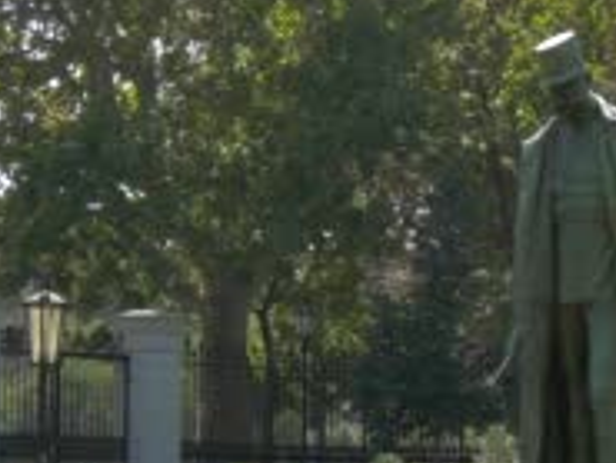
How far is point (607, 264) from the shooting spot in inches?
479

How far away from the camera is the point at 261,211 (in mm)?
35656

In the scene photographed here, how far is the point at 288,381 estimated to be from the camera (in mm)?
35974

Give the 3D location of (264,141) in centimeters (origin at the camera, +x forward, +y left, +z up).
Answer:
(3618, 61, 126)

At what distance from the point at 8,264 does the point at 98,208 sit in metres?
1.61

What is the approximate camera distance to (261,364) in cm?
3711

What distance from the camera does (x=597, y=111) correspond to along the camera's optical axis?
1241 cm

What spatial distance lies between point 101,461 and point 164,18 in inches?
286

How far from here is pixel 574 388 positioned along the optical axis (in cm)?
1241

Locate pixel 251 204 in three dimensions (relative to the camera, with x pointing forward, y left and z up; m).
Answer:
(35.88, 0.79, 0.37)

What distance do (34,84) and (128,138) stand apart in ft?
10.6

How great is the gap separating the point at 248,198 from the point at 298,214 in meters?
1.00

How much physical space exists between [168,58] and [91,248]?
3392 millimetres

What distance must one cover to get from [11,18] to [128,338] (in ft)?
21.2

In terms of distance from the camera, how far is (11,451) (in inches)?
1264

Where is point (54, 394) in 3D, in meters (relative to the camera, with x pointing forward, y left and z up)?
(26.57, 2.60, -1.68)

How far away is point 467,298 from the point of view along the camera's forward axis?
4267 centimetres

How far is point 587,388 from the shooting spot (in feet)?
40.4
